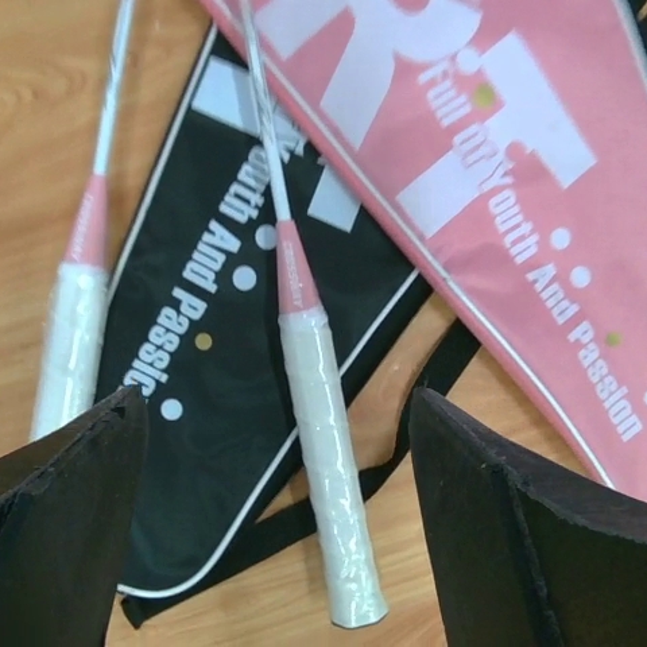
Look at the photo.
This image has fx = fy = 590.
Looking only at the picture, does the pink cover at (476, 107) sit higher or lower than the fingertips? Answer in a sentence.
In the picture, the pink cover at (476, 107) appears higher than the fingertips.
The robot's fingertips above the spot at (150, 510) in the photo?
Yes.
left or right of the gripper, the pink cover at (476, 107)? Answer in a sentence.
Horizontally, the pink cover at (476, 107) is offset from the gripper to the right.
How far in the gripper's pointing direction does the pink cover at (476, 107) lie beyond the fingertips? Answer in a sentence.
The remaining forward travel before the fingers are even with the pink cover at (476, 107) is 19.6 centimetres.
